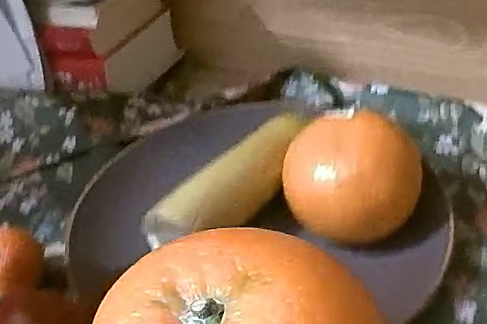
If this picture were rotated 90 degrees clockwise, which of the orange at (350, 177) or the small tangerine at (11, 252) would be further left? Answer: The small tangerine.
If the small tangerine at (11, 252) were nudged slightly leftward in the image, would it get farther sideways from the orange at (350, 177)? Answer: Yes.
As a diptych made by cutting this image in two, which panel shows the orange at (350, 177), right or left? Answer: Right.
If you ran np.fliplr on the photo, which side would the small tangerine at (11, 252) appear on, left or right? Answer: Right.
